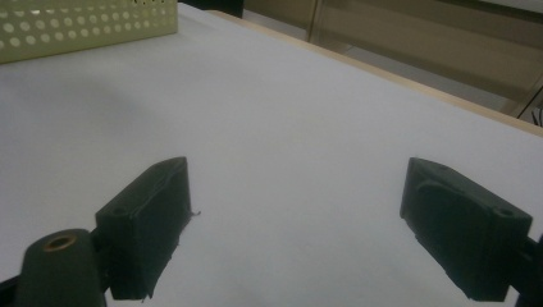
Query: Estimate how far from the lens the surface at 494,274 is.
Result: 2.6 in.
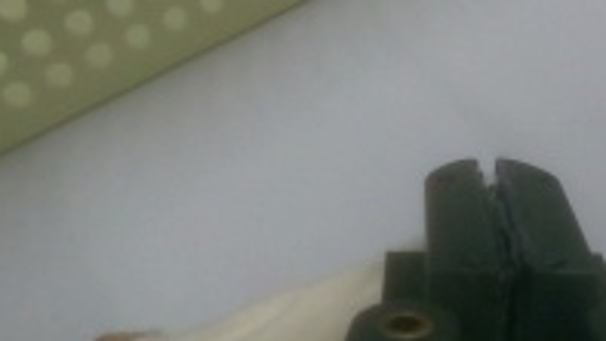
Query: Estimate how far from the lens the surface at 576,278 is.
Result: 2.9 in.
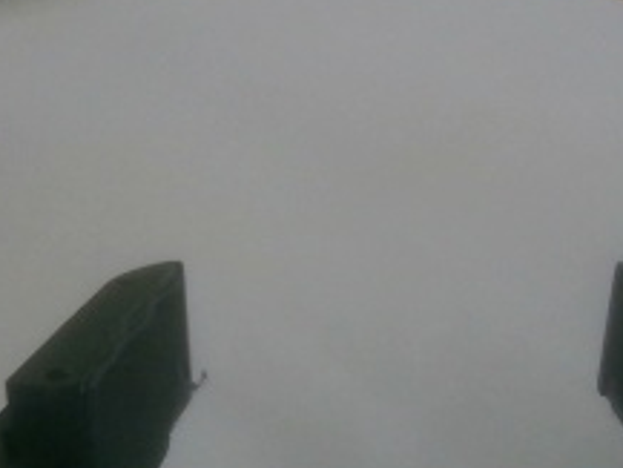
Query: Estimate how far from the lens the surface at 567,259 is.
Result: 8.4 in.
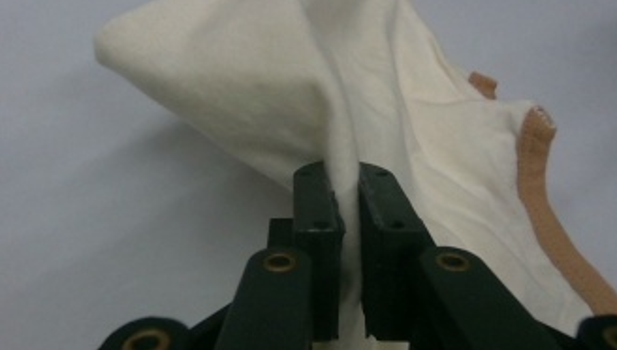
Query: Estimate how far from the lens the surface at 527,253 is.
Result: 5.6 in.
